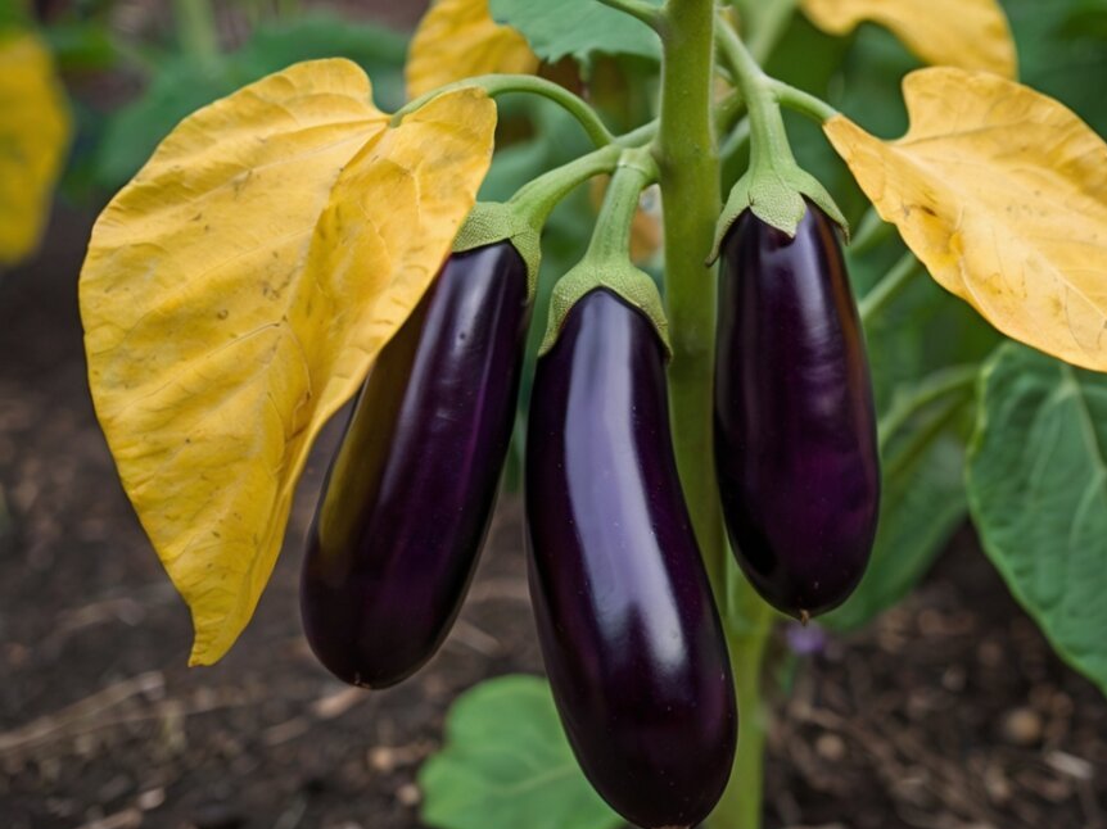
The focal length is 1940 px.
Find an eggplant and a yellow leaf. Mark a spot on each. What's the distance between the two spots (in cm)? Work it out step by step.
Eggplant: at (623, 576), depth: about 54.0 cm
Yellow leaf: at (261, 308), depth: about 57.2 cm
Difference across the image: about 13.2 cm
Depth difference = 57.2 - 54.0 = 3.2 cm
Straight-line distance = sqrt(difference across the image^2 + depth difference^2) = sqrt(13.2^2 + 3.2^2) = 13.6 cm
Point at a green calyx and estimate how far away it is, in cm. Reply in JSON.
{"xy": [766, 157], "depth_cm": 59.0}
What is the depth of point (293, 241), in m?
0.57
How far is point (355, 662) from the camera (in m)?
0.57
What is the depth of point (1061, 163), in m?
0.62
